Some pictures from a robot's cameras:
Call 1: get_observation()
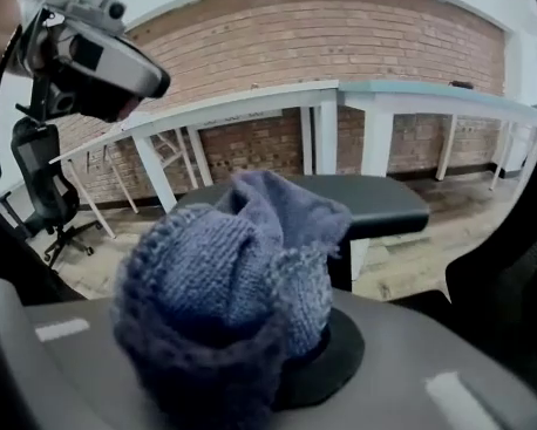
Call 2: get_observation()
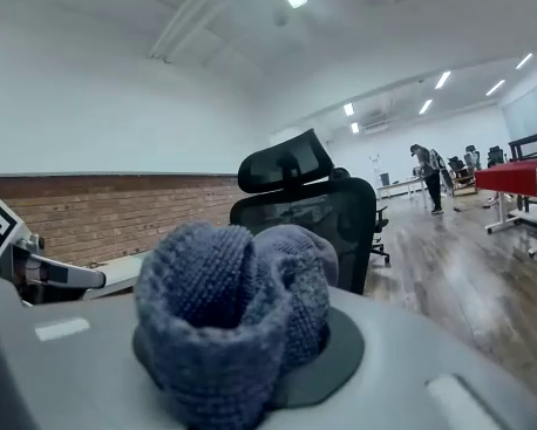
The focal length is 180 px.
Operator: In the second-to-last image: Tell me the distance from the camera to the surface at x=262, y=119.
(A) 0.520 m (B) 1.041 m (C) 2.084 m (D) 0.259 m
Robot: (B)
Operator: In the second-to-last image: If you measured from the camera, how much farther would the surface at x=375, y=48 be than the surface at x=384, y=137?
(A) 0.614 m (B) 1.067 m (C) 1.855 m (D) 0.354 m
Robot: (D)
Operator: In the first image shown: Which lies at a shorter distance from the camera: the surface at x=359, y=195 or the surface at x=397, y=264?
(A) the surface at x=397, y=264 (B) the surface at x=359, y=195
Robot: (B)
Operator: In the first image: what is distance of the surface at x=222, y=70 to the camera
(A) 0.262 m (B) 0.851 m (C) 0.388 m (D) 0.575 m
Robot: (B)
